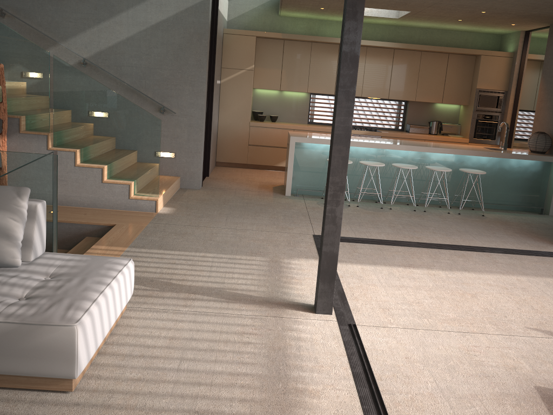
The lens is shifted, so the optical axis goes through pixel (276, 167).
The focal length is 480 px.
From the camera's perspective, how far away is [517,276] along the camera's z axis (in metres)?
4.65

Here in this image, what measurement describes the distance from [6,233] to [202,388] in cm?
151

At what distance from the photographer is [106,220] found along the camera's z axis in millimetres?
5304

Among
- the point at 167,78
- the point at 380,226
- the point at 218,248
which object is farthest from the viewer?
the point at 167,78

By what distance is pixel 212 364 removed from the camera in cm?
277

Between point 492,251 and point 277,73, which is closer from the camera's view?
point 492,251

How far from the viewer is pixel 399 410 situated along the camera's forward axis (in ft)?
8.28

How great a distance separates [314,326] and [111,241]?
232 centimetres

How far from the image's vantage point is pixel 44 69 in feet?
18.1

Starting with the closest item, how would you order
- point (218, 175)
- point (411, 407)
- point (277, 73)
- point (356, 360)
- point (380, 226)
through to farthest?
point (411, 407) → point (356, 360) → point (380, 226) → point (218, 175) → point (277, 73)

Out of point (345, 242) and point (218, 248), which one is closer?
point (218, 248)

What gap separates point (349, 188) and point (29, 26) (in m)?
5.18

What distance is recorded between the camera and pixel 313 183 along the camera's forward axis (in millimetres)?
7326

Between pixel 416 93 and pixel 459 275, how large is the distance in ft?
17.5

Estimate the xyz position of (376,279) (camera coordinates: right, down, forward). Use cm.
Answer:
(90, 100, 429)

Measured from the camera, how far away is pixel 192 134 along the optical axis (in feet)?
23.0

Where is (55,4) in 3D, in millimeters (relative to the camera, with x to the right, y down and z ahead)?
(-3090, -2281, 6668)

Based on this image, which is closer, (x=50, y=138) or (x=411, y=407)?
(x=411, y=407)

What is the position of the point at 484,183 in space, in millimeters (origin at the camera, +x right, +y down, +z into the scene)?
(3203, 247, 7361)

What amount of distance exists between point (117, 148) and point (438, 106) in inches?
259

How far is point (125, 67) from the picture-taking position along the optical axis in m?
6.83

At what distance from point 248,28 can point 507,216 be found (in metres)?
5.73

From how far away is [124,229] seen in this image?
5022 mm
